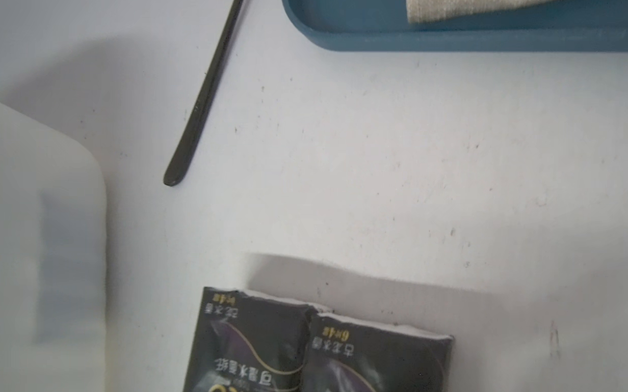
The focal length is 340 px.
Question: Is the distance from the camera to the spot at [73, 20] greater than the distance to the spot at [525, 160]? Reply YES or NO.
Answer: YES

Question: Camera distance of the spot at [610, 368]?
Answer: 3.3 inches

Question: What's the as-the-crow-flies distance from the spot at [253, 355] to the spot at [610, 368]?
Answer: 4.4 inches

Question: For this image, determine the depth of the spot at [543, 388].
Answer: 3.5 inches

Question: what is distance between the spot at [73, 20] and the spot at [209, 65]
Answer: 5.1 inches

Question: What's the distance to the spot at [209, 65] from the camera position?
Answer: 7.8 inches

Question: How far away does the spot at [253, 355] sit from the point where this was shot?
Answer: 4.5 inches

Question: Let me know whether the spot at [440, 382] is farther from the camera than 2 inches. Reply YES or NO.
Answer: YES

